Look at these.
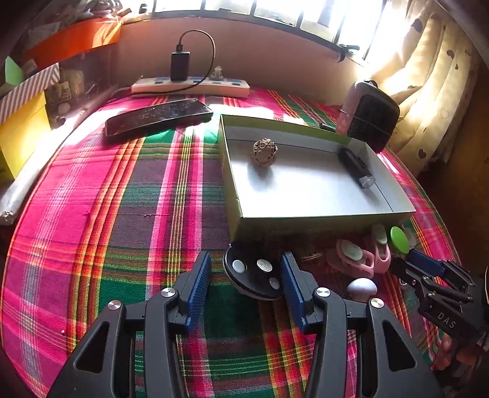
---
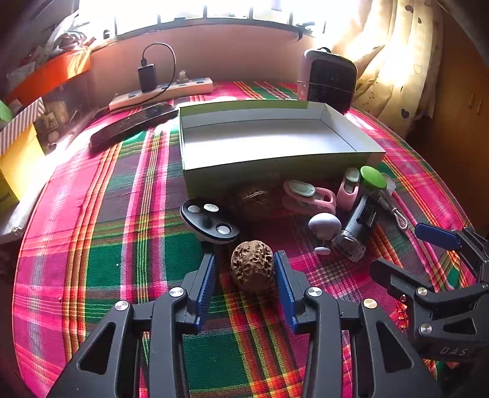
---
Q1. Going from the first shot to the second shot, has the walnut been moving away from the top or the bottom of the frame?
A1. the top

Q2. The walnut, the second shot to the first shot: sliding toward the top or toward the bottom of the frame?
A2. toward the top

